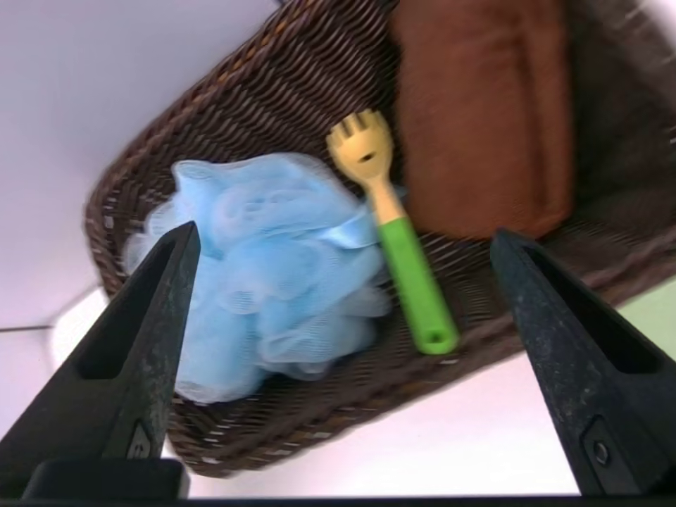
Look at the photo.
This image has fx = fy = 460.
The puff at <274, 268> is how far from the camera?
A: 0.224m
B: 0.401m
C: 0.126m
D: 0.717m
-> A: 0.224m
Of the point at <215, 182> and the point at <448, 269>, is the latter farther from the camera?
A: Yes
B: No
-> A: Yes
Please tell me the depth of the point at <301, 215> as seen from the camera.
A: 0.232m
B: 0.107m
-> A: 0.232m
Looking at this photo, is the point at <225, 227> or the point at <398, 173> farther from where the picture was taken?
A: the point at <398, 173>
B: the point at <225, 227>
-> A: the point at <398, 173>
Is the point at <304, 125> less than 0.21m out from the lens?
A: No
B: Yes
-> A: No
